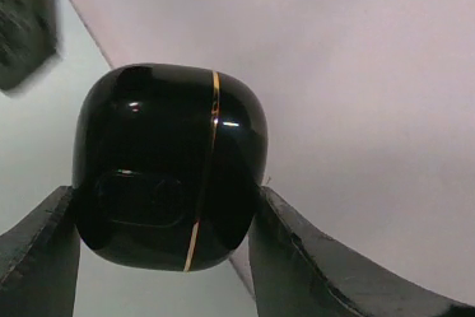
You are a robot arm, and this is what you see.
Estimate the black earbud at [172, 127]'s real width, not how big it looks in the image.
1) 3.1 inches
2) 5.5 inches
3) 1.7 inches
-> 3)
How far away from the viewer does the black earbud at [172, 127] sit?
1) 1.3 inches
2) 3.1 inches
3) 2.0 inches
4) 4.7 inches
-> 4)
